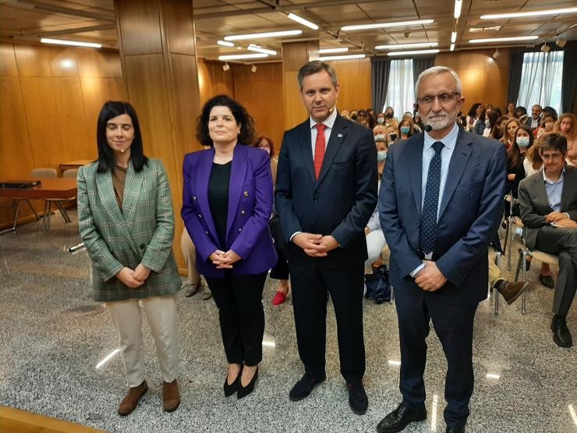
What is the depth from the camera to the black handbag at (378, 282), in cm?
401.2
